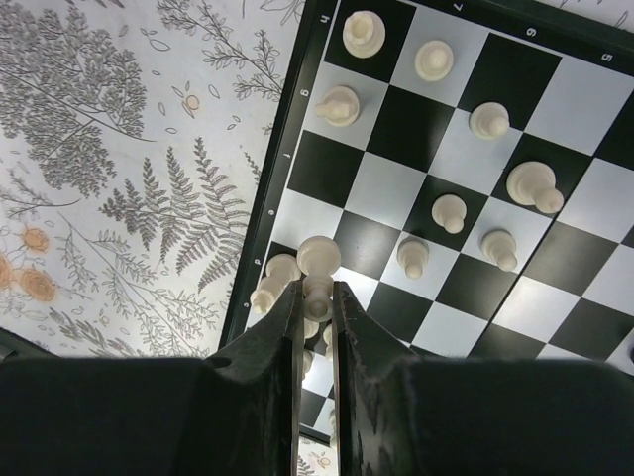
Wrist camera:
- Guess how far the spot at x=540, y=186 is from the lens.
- 15.7 centimetres.
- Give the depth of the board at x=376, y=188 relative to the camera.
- 19.3 centimetres.
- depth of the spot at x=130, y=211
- 24.5 centimetres.
